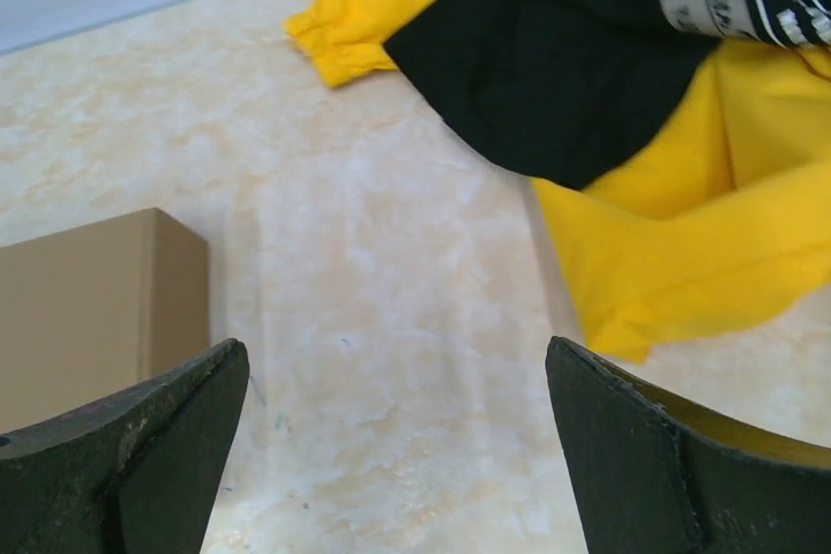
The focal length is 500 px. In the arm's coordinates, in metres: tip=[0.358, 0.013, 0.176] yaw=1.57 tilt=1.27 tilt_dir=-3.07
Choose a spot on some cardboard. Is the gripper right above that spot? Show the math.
Cardboard: pixel (65, 314)
Spot straight below the gripper: (463, 416)
Error right in the image ≈ -0.233 m
Error up in the image ≈ 0.059 m
Image right, in the arm's axes = (cos(yaw), sin(yaw)) = (cos(1.57), sin(1.57)) = (0.001, 1.000)
Image up, in the arm's axes = (-sin(yaw), cos(yaw)) = (-1.000, 0.001)
Move = error right × image right + error up × image up = -0.233 × (0.001, 1.000) + 0.059 × (-1.000, 0.001) = (-0.059, -0.233) m
Goal = tip + move = (0.358, 0.013) + (-0.059, -0.233) = (0.299, -0.220) m
Distance to move = √((-0.059)² + (-0.233)²) = 0.240 m
Lined up (within 0.02 m)? 0.240 ≥ 0.02, so no
